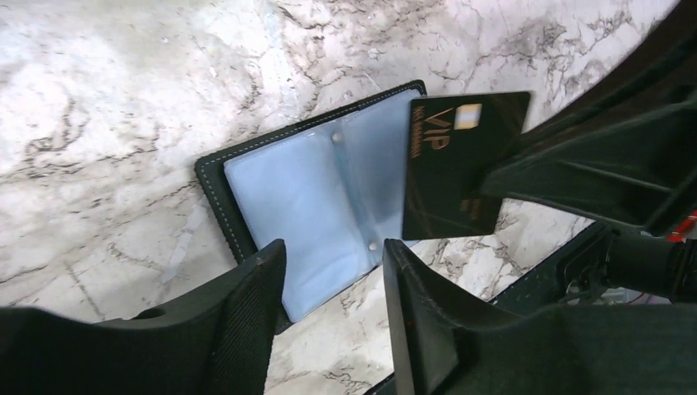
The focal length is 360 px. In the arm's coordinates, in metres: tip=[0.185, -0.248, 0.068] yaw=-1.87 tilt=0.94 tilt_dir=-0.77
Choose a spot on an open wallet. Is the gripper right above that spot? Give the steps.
Open wallet: at (296, 189)
Going straight down, the gripper lands at: (288, 230)
Gap right in the image ≈ 0.005 m
Gap up in the image ≈ 0.021 m
Image right, in the arm's axes = (cos(yaw), sin(yaw)) = (cos(-1.87), sin(-1.87)) = (-0.295, -0.956)
Image up, in the arm's axes = (-sin(yaw), cos(yaw)) = (0.956, -0.295)
Move = gap right · image right + gap up · image up = 0.005 · (-0.295, -0.956) + 0.021 · (0.956, -0.295) = (0.019, -0.011) m
Target = tip + move = (0.185, -0.248) + (0.019, -0.011) = (0.204, -0.259) m
Length of the move = √(0.019² + (-0.011)²) = 0.022 m
Lined up (within 0.02 m)? 0.022 ≥ 0.02, so no
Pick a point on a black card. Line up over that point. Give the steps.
Black card: at (456, 165)
Going straight down, the gripper lands at: (288, 230)
Gap right in the image ≈ 0.063 m
Gap up in the image ≈ 0.033 m
Image right, in the arm's axes = (cos(yaw), sin(yaw)) = (cos(-1.87), sin(-1.87)) = (-0.295, -0.956)
Image up, in the arm's axes = (-sin(yaw), cos(yaw)) = (0.956, -0.295)
Move = gap right · image right + gap up · image up = 0.063 · (-0.295, -0.956) + 0.033 · (0.956, -0.295) = (0.013, -0.070) m
Target = tip + move = (0.185, -0.248) + (0.013, -0.070) = (0.198, -0.318) m
Length of the move = √(0.013² + (-0.070)²) = 0.071 m
Lined up to begin with (within 0.02 m)? 0.071 ≥ 0.02, so no
